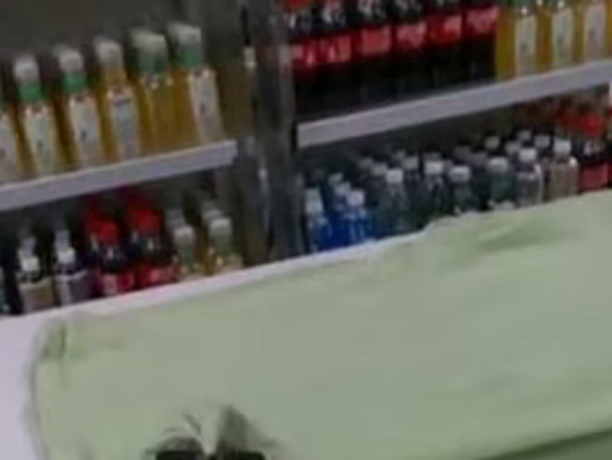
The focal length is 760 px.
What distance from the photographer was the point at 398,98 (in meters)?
1.482

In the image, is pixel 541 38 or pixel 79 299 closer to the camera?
pixel 79 299

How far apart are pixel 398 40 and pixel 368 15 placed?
0.074 m

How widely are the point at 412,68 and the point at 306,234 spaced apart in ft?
1.207

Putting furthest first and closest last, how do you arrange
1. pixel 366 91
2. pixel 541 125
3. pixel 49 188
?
pixel 541 125, pixel 366 91, pixel 49 188

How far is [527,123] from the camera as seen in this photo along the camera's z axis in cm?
178.7

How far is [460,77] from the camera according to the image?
1.544 meters

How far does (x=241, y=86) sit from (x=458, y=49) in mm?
455

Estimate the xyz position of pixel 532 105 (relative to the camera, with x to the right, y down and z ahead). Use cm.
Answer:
(48.1, -26.8, 180.0)

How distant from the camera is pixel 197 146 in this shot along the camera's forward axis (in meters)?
1.377

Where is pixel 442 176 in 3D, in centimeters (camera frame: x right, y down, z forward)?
(25.1, -9.9, 153.9)

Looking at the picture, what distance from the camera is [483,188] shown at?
159.1 centimetres

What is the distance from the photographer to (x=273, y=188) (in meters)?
1.332

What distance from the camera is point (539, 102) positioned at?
1801 millimetres

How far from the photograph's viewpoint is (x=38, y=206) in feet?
4.981

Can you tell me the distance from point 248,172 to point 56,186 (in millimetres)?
339

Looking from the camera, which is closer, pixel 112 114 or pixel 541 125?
pixel 112 114

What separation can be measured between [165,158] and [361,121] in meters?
0.366

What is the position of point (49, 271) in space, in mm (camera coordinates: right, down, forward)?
(-476, 76, 1360)

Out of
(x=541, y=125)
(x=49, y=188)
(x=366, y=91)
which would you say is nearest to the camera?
(x=49, y=188)

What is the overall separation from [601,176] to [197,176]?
804 millimetres

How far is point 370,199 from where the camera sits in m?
1.555
